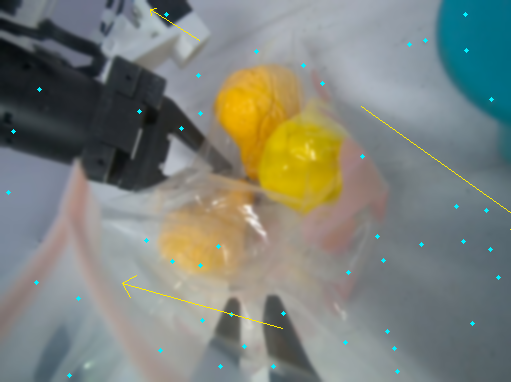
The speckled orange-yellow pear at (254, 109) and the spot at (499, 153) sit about 139 mm from each other.
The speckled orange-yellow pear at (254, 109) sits 143 mm from the camera.
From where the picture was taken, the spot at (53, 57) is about 122 mm away.
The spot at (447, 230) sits 124 mm from the camera.
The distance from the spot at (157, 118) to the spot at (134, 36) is 62 mm.
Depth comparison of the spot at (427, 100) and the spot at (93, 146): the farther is the spot at (427, 100).
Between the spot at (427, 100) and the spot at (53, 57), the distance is 231 mm.
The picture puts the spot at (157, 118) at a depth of 137 mm.
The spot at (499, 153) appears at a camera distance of 119 mm.
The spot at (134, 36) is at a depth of 147 mm.
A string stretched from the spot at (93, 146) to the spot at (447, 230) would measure 198 mm.
